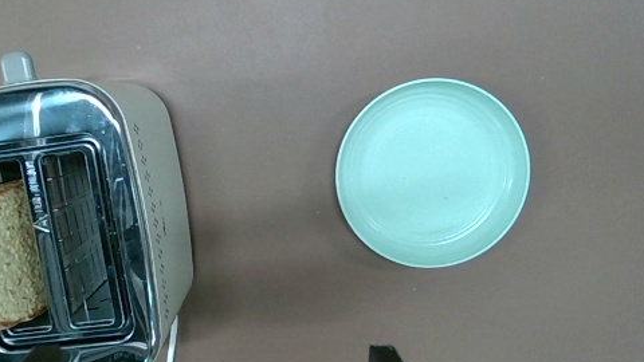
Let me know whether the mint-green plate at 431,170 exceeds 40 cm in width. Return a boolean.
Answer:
False
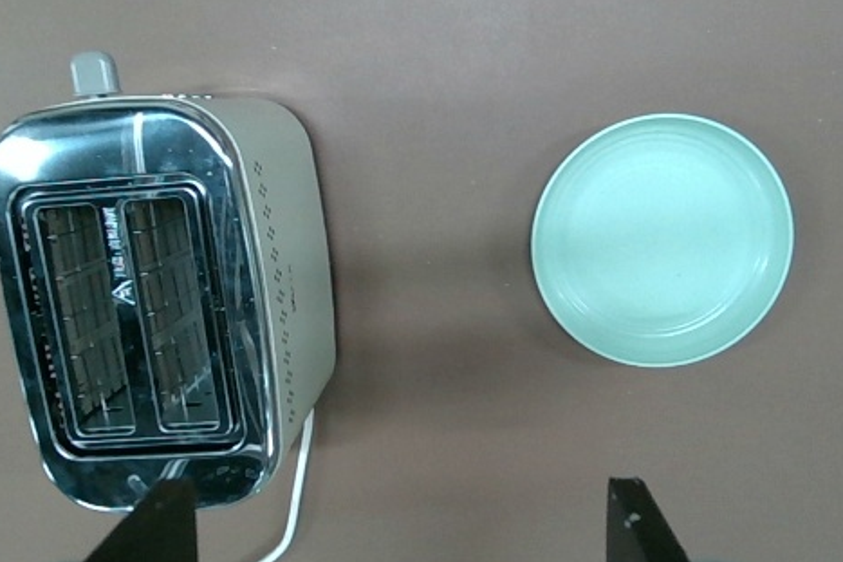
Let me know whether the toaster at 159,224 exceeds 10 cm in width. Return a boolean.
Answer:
True
